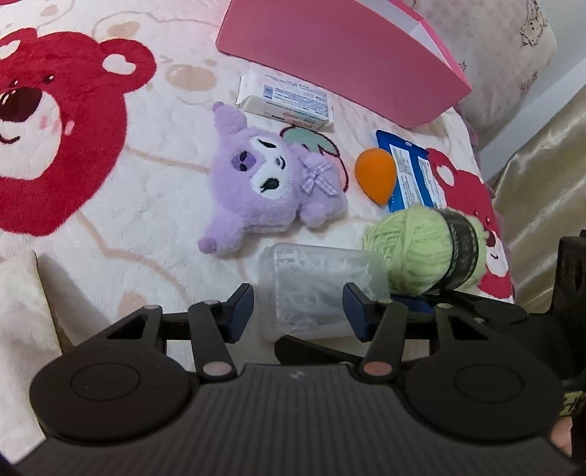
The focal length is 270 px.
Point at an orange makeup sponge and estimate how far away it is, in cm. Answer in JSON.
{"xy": [375, 169], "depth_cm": 23.3}
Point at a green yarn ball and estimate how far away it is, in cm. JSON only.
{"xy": [414, 242], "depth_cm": 17.9}
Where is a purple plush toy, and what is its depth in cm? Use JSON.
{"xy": [265, 182], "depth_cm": 16.3}
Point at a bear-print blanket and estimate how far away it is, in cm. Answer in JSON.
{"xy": [110, 90], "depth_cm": 16.3}
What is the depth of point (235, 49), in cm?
22.7
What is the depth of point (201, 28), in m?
0.230
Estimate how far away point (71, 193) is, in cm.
12.9
